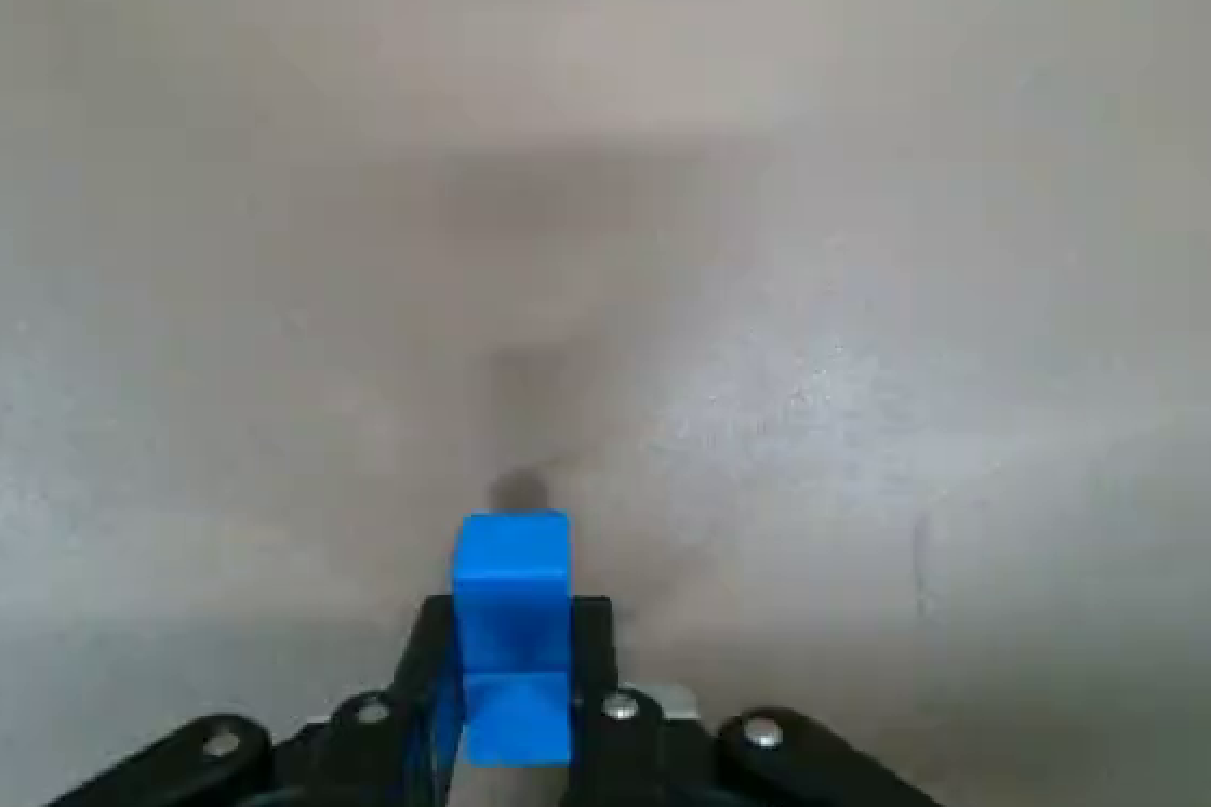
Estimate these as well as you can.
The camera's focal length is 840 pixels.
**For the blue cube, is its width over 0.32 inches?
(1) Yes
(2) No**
(1)

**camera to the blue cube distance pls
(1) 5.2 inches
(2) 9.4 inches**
(1)

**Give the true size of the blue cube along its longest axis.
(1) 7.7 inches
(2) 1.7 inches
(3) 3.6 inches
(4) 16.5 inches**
(2)

